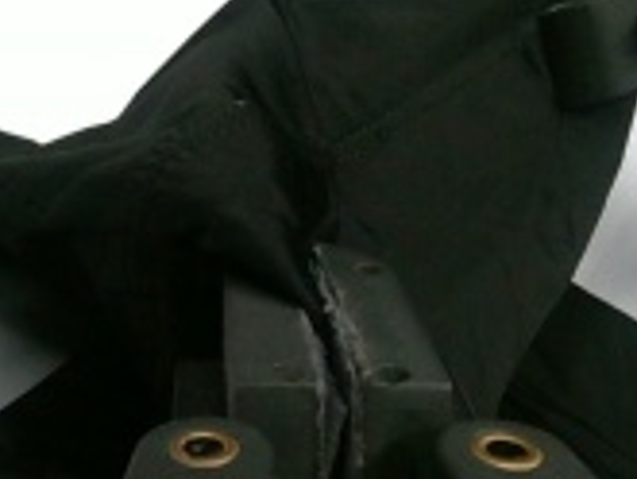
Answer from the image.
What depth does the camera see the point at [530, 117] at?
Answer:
0.194 m
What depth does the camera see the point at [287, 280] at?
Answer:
0.113 m
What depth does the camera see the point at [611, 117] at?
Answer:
0.208 m
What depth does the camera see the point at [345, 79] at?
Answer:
0.171 m
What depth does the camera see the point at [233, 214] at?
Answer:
0.119 m
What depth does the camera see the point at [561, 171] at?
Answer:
0.197 m
